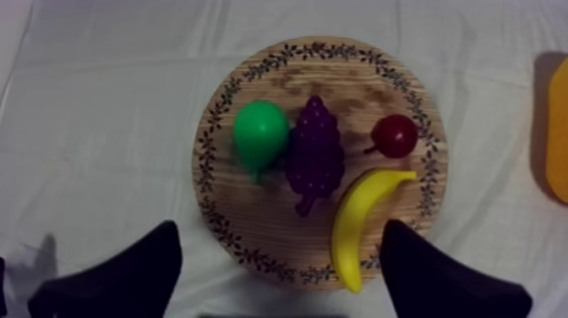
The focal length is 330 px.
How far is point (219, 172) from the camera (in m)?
0.392
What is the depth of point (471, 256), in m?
0.341
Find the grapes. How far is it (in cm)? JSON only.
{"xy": [314, 156], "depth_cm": 33.7}
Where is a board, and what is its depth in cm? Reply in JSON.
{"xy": [338, 53], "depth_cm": 38.4}
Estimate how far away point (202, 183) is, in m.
0.392
